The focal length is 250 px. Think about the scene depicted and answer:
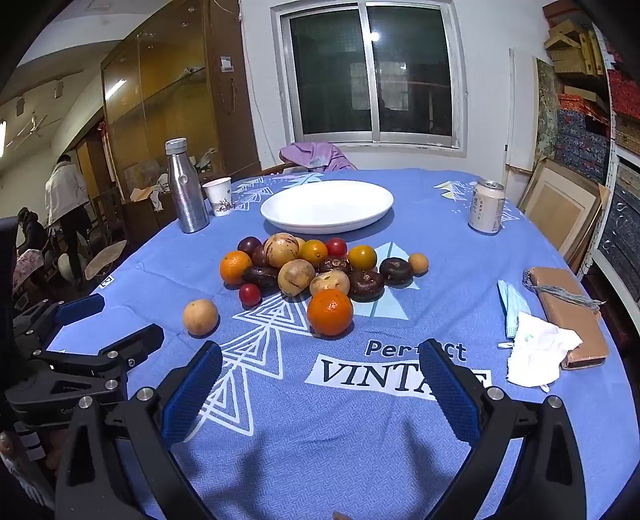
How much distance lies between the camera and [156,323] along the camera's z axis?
27.4 cm

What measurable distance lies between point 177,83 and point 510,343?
5.964 feet

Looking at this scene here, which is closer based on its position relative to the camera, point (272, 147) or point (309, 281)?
point (309, 281)

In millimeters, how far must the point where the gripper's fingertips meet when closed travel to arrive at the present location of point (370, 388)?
88

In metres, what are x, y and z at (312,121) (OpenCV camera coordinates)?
(-0.067, -1.078, 1.519)

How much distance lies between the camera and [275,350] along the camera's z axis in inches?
9.21

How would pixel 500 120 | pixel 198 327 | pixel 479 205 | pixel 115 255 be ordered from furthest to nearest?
pixel 115 255 → pixel 500 120 → pixel 479 205 → pixel 198 327

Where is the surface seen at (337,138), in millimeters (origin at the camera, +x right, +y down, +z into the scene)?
(107, -930, 1528)

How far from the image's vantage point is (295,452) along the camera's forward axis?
0.480 feet

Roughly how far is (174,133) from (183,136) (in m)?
0.102

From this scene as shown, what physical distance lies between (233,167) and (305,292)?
4.373ft

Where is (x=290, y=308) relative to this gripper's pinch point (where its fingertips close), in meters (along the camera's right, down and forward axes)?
(-0.037, 0.005, 0.157)

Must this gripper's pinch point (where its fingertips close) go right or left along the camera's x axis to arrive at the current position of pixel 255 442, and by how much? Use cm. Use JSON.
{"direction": "left", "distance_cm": 5.3}

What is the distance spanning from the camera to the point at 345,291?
0.269m

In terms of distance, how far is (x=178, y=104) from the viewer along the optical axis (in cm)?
107.1

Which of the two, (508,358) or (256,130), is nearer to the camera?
(508,358)

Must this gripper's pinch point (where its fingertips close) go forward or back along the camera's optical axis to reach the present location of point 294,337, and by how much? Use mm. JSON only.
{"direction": "forward", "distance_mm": 120}

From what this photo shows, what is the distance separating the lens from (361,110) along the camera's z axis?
1379 millimetres

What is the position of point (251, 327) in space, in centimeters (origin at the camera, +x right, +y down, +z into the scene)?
(-7.8, 6.1, 26.5)

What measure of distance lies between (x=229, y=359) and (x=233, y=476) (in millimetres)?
119

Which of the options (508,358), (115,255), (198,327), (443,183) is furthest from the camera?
(115,255)

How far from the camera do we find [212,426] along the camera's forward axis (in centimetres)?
16.5

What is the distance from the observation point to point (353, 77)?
4.082 ft

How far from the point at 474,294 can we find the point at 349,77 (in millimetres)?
1653

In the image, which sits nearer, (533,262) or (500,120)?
(533,262)

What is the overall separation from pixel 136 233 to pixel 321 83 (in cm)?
177.1

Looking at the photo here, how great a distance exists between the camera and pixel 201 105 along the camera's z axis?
3.451ft
